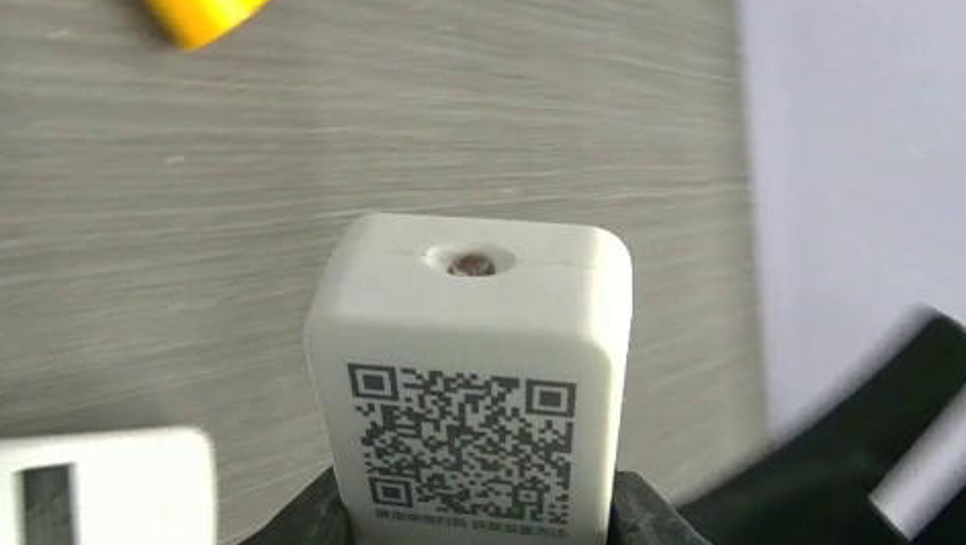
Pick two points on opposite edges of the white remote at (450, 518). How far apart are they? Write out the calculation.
True size: about 3.3 cm
Edges: (347, 507), (604, 535)
Size in pixels = sqrt((604 - 347)^2 + (535 - 507)^2) = 259 px
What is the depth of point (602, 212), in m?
0.569
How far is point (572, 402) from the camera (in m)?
0.097
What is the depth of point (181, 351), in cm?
32.2
